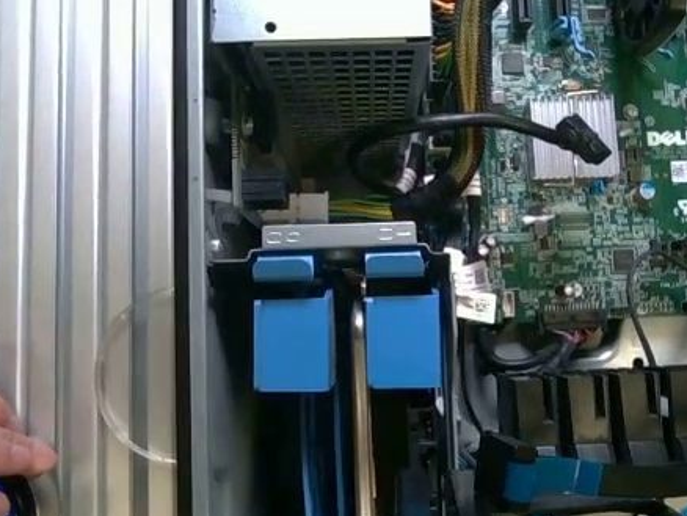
What's the depth of the surface at (x=664, y=96) in this frame, in inches? Roughly is fine.
Relative to the camera, the surface at (x=664, y=96) sits at a depth of 13 inches.
how far the surface at (x=245, y=333) from the surface at (x=615, y=309)
In inches, please. Roughly is fine.
The distance from the surface at (x=245, y=333) to the surface at (x=615, y=309) is 8 inches.
Report the depth value at the surface at (x=461, y=206). In inches, please. Roughly is fine.
Relative to the camera, the surface at (x=461, y=206) sits at a depth of 11 inches.
What distance separates the surface at (x=149, y=170) from the camera, in inches? Roughly is fine.
From the viewpoint of this photo, the surface at (x=149, y=170) is 14 inches away.
Estimate how far from the lens the surface at (x=245, y=333) is. In inches, please. Roughly is fine.
The surface at (x=245, y=333) appears at a camera distance of 8 inches.
quick q: the surface at (x=615, y=309) under 30 inches from the cam? True or false?
true
